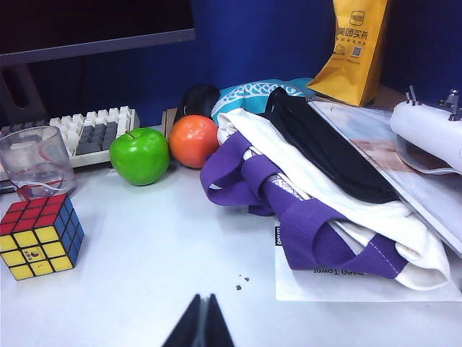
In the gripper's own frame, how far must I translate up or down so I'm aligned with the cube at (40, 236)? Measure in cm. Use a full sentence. For the arm to point straight at the cube at (40, 236), its up/down shift in gripper coordinates is 13.1 centimetres down.
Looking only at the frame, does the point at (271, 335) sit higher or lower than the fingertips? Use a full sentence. In the frame, the point at (271, 335) appears lower than the fingertips.
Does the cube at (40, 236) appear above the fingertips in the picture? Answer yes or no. Yes.
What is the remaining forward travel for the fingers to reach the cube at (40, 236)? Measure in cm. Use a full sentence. Along where the gripper points, the separation between its tips and the cube at (40, 236) is 16.6 centimetres.
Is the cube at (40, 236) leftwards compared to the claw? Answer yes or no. Yes
